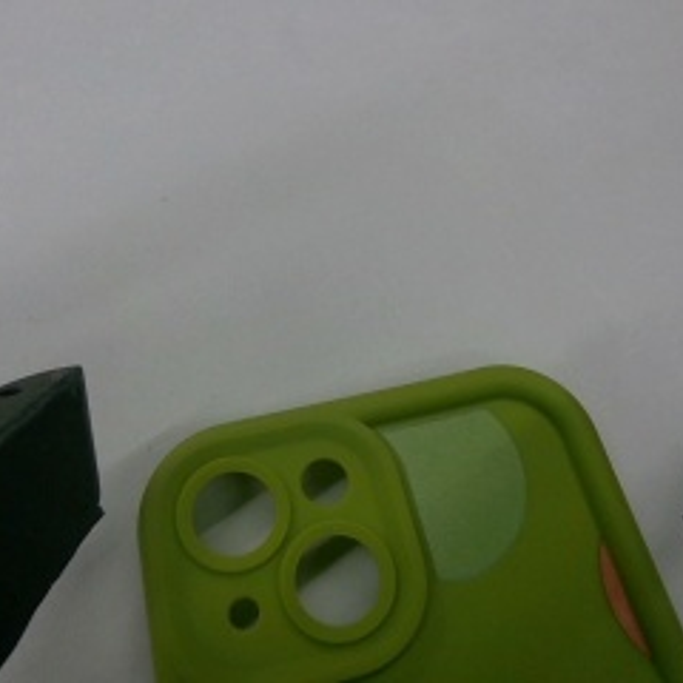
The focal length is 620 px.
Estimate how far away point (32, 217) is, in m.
0.133
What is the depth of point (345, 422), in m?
0.103
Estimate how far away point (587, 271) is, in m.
0.136
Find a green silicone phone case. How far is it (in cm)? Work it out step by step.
Position in the image: (431, 485)
Opposite edges: (140, 525), (633, 525)
Apparent size = 633 − 140 = 493 px
True size ≈ 7.8 cm
Distance from the camera = focal length × true size ÷ apparent size = 620 × 7.8 ÷ 493 = 9.8 cm
